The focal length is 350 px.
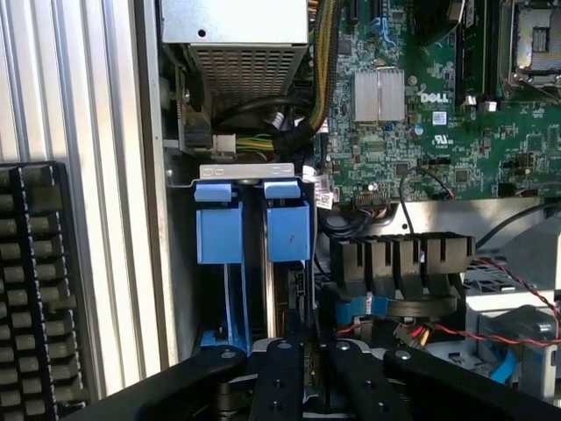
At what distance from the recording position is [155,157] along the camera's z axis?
145 millimetres

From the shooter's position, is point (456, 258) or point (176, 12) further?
point (456, 258)

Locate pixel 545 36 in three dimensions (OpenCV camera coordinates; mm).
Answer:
(242, -162, 311)

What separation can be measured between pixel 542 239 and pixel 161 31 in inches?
11.48

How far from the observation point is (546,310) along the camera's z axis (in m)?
0.25

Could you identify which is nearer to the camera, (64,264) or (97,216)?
(64,264)

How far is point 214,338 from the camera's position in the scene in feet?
0.68

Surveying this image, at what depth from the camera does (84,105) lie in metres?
0.30

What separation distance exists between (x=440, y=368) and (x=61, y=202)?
0.995 ft

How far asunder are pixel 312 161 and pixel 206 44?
0.12 meters

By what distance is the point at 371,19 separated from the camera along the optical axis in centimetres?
29.4

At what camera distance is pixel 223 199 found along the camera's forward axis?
6.23 inches

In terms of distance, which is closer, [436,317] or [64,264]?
[436,317]

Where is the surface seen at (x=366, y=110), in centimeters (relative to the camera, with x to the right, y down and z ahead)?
(7.4, -8.8, 29.2)

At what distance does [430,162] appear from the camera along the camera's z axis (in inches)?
12.14

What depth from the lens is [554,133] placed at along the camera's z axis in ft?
1.06

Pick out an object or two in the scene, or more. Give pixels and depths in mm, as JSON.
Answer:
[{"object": "disk", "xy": [271, 291], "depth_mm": 178}]

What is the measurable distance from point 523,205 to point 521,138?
6.8cm
